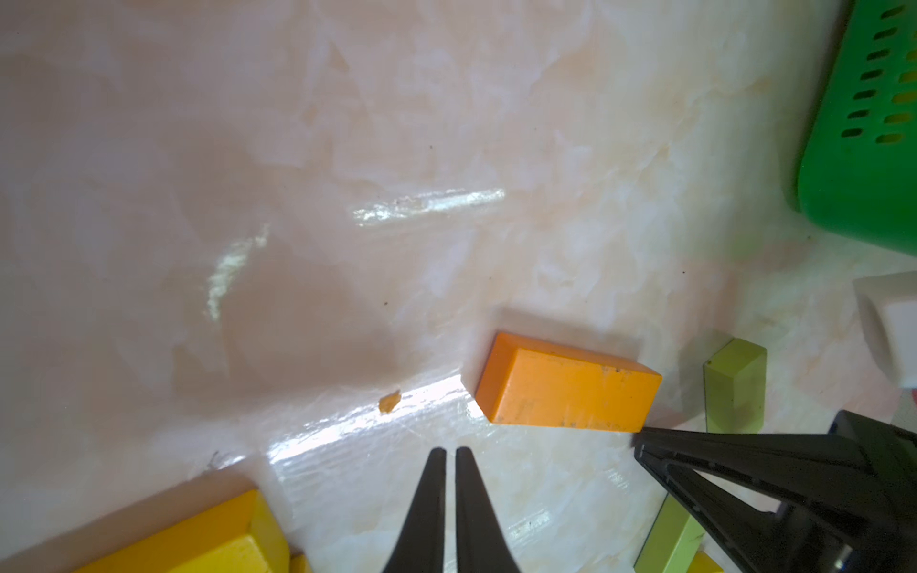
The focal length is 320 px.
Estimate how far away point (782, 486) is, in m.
0.134
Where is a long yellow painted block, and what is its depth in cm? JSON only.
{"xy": [230, 538], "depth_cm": 8.7}
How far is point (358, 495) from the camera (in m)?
0.116
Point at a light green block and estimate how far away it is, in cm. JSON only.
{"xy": [737, 366], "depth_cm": 17.4}
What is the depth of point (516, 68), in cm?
10.0
